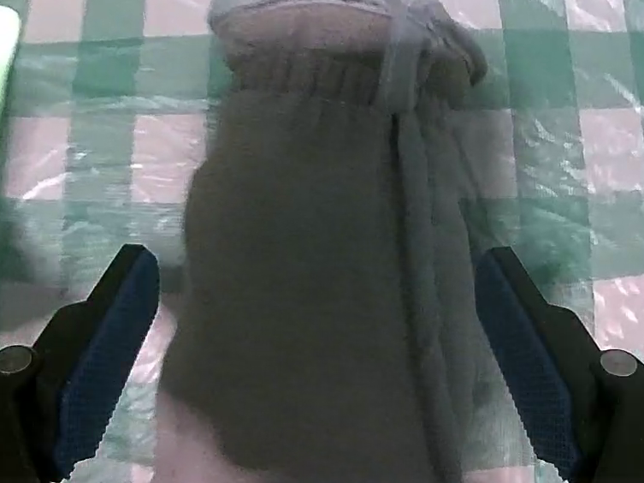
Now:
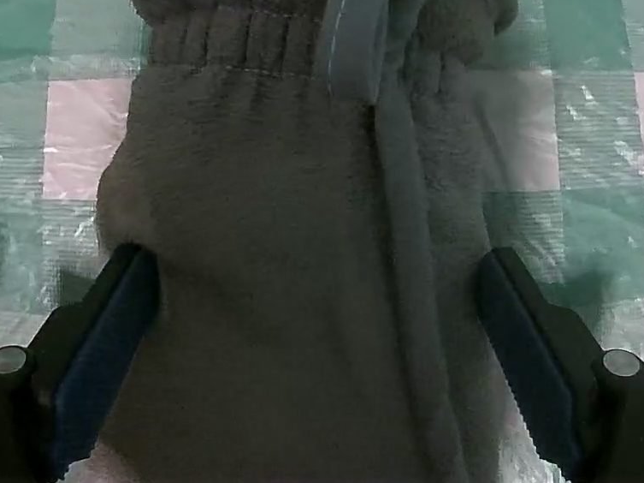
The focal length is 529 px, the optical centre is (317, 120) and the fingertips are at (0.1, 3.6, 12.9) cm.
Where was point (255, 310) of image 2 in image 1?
[306, 287]
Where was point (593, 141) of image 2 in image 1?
[544, 162]
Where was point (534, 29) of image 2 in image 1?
[498, 78]
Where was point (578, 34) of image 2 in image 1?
[533, 81]
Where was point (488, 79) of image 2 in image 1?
[465, 116]
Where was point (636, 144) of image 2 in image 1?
[579, 163]
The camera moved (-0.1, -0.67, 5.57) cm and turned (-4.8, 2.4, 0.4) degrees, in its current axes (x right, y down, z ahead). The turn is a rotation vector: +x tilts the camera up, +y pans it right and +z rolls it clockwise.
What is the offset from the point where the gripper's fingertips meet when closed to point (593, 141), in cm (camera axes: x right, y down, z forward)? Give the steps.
Match in image 1: (544, 162)
Lens distortion: too large to triangulate
Estimated depth ≈ 13.8 cm
Right of the camera ≈ 8.0 cm
Down from the camera ≈ 0.6 cm
From the fingertips = (right, down, depth) - fingertips = (8.0, 0.6, 13.8) - (0.1, 3.6, 12.9) = (7.9, -3.0, 0.9) cm
Between the fingers? no
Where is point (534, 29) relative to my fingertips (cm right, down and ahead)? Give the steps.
Match in image 1: (498, 78)
Lens distortion: too large to triangulate
Estimated depth ≈ 14.5 cm
Right of the camera ≈ 6.4 cm
Down from the camera ≈ -2.7 cm
From the fingertips = (right, down, depth) - fingertips = (6.4, -2.7, 14.5) - (0.1, 3.6, 12.9) = (6.3, -6.3, 1.6) cm
Between the fingers? no
